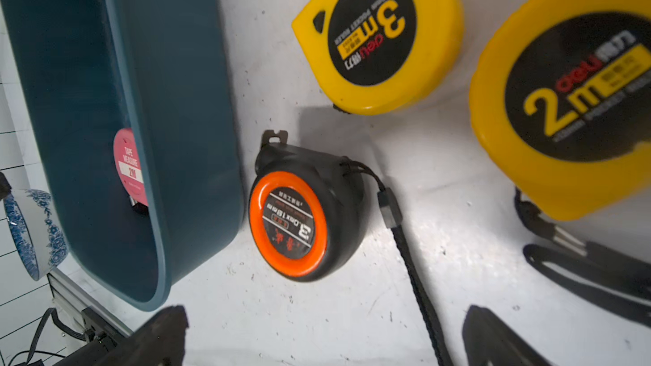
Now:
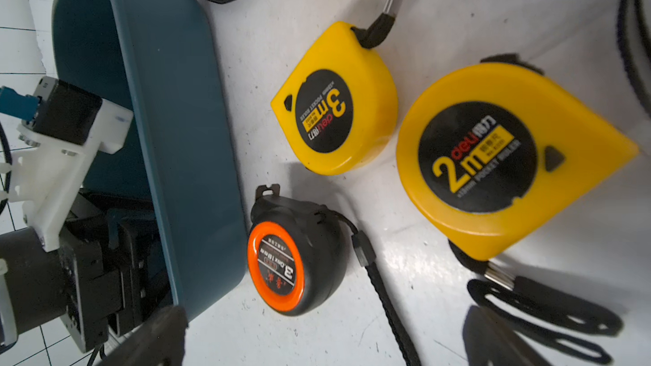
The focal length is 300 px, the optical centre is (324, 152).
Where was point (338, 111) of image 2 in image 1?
[393, 31]
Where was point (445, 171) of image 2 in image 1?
[541, 108]
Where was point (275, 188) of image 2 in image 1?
[282, 135]
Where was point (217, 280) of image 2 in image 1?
[207, 239]
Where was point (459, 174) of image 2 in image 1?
[561, 111]
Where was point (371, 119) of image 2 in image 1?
[442, 41]
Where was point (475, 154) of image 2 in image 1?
[592, 85]
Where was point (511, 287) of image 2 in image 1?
[583, 253]
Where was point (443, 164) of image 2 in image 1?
[540, 98]
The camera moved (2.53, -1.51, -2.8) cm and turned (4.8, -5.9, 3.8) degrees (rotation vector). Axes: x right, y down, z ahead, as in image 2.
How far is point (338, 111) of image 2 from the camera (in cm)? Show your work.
Same point in image 1: (393, 31)
Lens distortion: small, but non-square pixels can throw off triangulation
Depth by eye ~ 13.0 cm
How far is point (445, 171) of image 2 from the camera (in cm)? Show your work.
Same point in image 1: (541, 108)
Lens distortion: small
Corrected for the turn = (541, 108) rotated by (-4.8, 5.9, -3.8) degrees = (586, 114)
Shift in x = 586 - 445 = 141 px
Pixels from centre = 586 - 324 = 262 px
Depth = (focal length * move right - pixels from centre * move ahead) / shift = (300 * 2.53 - 262 * (-2.8)) / 141 = (759 - (-733.6)) / 141 = 1492.6 / 141 = 10.6 cm
